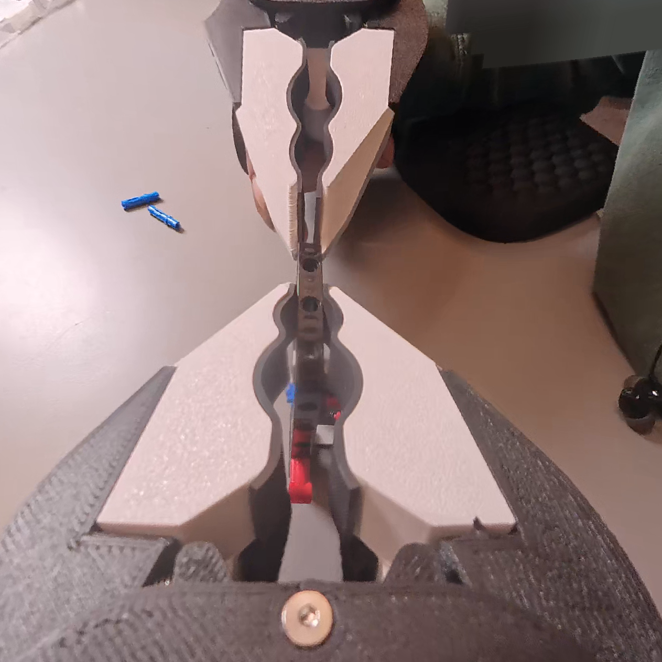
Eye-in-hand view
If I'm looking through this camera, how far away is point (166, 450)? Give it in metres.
~0.074 metres

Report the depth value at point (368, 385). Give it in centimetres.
~9.1 centimetres

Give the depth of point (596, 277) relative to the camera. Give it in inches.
~10.6 inches

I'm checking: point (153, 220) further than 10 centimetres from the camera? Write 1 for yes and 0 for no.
1

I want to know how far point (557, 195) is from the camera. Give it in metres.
~0.295 metres

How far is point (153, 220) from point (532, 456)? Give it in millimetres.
~251 millimetres

